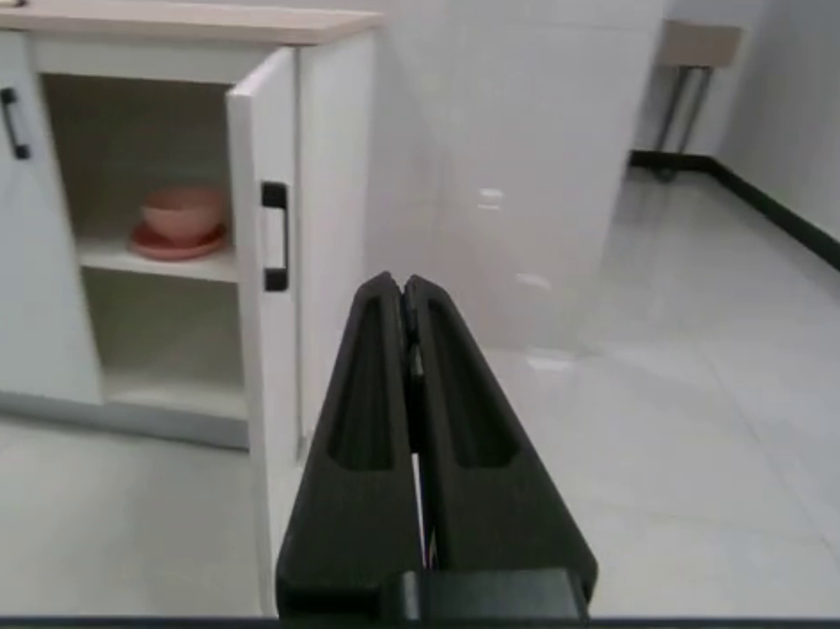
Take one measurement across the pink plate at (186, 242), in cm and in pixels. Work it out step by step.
Physical size ≈ 16.1 cm
Edges: (130, 240), (224, 244)
Apparent size = √((224 − 130)² + (244 − 240)²) = 94 px
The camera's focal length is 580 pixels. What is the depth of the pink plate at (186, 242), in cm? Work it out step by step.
Depth = focal length × physical size / apparent size = 580 × 16.1 / 94 = 99.3 cm
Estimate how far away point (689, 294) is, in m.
1.652
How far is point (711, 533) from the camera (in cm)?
100.0
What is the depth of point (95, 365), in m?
1.040
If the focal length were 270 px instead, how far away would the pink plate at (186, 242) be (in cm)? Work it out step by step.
Depth = focal length × physical size / apparent size = 270 × 16.1 / 94 = 46.2 cm
